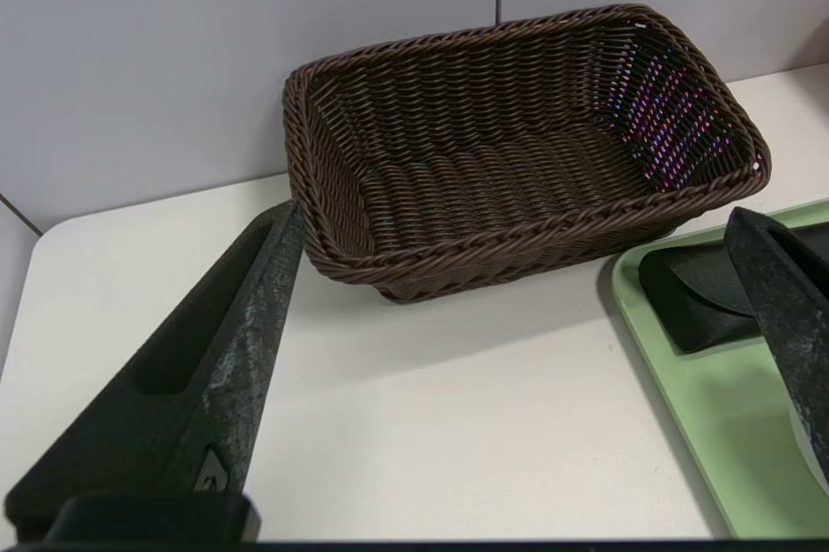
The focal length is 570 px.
### Is the brown basket at [513, 146]'s width under 8 cm?
no

### Depth-wise, which is further back, the green tray at [721, 383] or the brown basket at [513, 146]?
the brown basket

